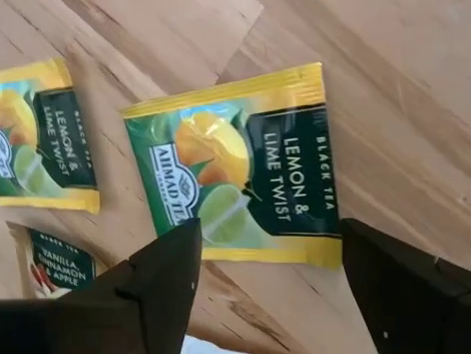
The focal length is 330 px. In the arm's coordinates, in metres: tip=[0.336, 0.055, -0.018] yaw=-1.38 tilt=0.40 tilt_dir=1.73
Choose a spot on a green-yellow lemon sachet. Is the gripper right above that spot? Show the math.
Green-yellow lemon sachet: at (239, 163)
Spot straight below the gripper: (281, 227)
Gap right in the picture ≈ -0.015 m
Gap up in the picture ≈ 0.021 m
Picture right, in the arm's axes = (cos(yaw), sin(yaw)) = (cos(-1.38), sin(-1.38)) = (0.190, -0.982)
Picture up, in the arm's axes = (-sin(yaw), cos(yaw)) = (0.982, 0.190)
Move = gap right × picture right + gap up × picture up = -0.015 × (0.190, -0.982) + 0.021 × (0.982, 0.190) = (0.018, 0.019) m
Goal = tip + move = (0.336, 0.055) + (0.018, 0.019) = (0.354, 0.074) m
Length of the move = √(0.018² + 0.019²) = 0.026 m
Lined up (within 0.02 m)? 0.026 ≥ 0.02, so no
